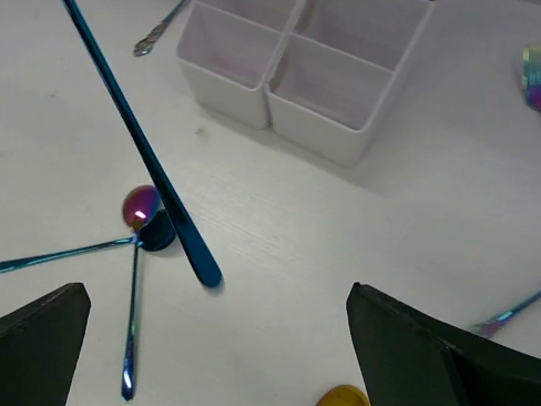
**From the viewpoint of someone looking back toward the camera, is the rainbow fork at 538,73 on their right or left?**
left

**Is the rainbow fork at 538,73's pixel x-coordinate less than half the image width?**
no

